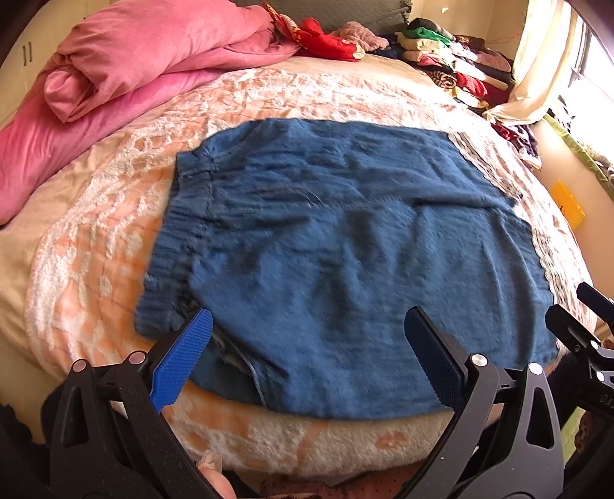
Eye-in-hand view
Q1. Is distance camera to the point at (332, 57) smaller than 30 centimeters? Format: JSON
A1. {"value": false}

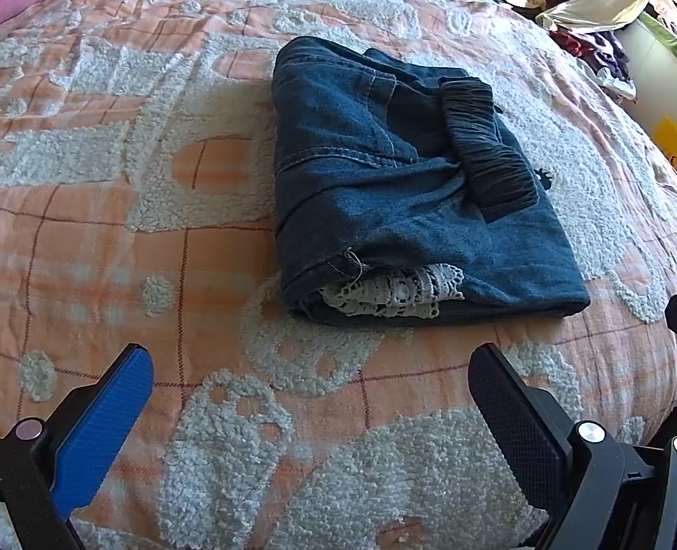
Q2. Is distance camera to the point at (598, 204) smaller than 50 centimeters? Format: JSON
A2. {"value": true}

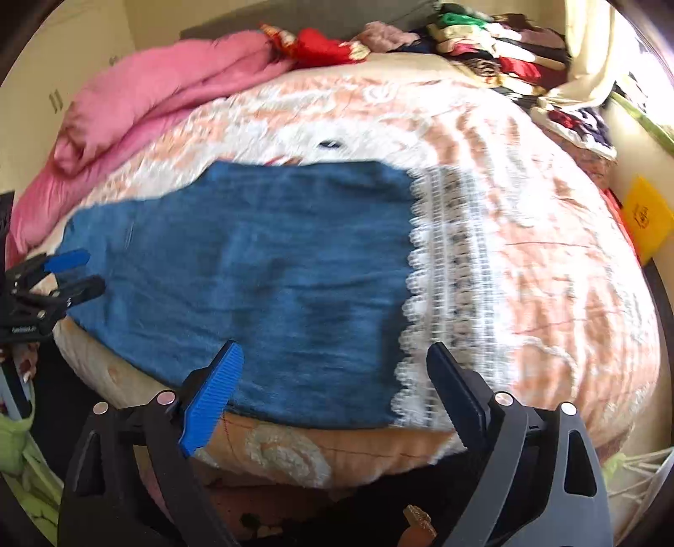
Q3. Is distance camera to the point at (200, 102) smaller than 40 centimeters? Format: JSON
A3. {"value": false}

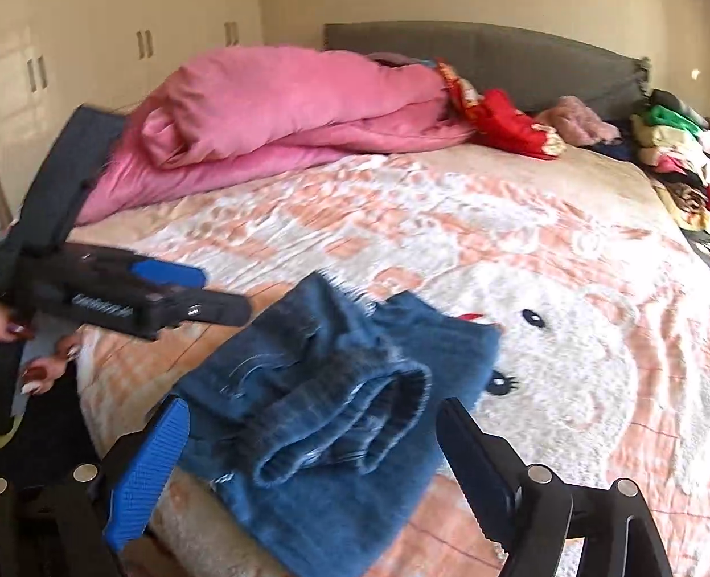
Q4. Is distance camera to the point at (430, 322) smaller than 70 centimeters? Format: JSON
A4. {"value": true}

